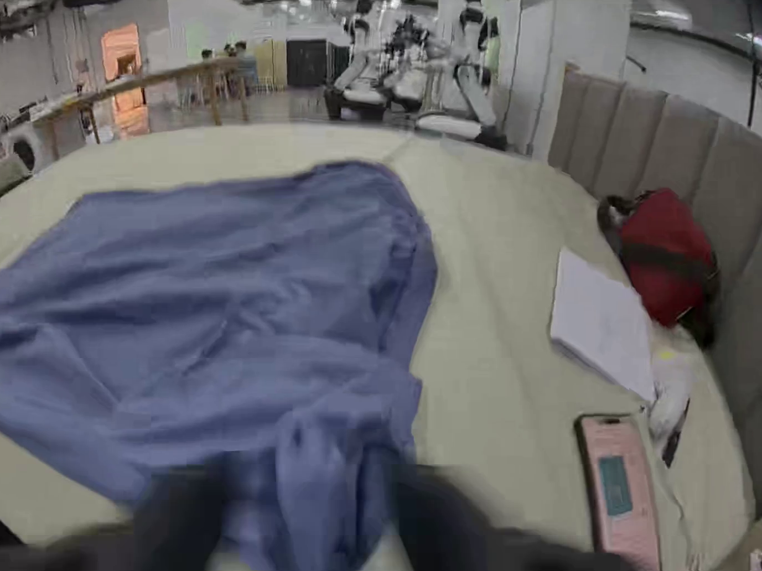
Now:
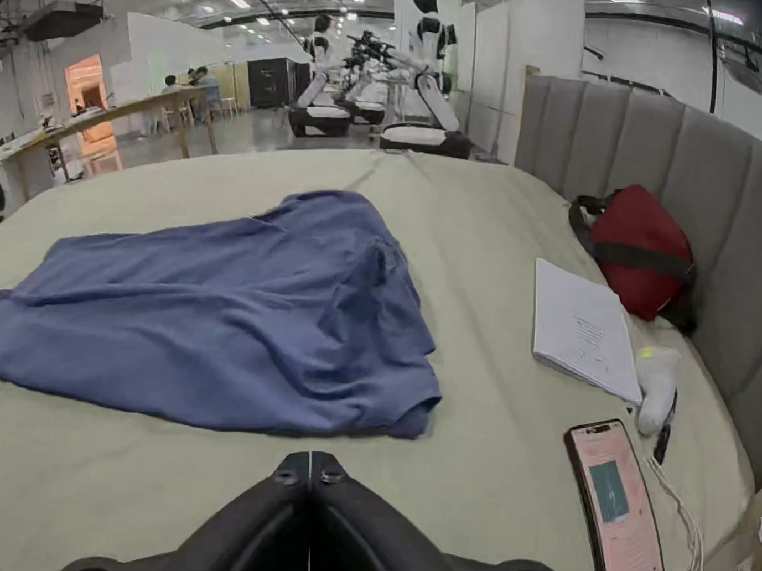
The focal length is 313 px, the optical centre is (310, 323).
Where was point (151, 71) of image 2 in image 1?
[188, 43]
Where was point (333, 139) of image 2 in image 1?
[368, 123]
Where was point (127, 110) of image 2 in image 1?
[160, 78]
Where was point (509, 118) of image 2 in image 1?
[546, 116]
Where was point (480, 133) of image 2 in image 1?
[516, 131]
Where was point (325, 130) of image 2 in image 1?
[361, 114]
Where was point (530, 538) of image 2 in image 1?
[531, 526]
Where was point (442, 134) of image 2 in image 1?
[478, 127]
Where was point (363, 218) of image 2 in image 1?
[389, 189]
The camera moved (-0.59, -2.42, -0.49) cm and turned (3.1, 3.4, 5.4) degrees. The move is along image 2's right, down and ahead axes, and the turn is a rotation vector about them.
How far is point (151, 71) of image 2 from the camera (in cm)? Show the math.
Match in image 1: (188, 43)
Lens distortion: too large to triangulate
Depth by eye ≈ 490.9 cm
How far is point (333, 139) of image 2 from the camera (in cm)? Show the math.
Match in image 1: (368, 123)
Lens distortion: too large to triangulate
Depth by eye ≈ 325.6 cm
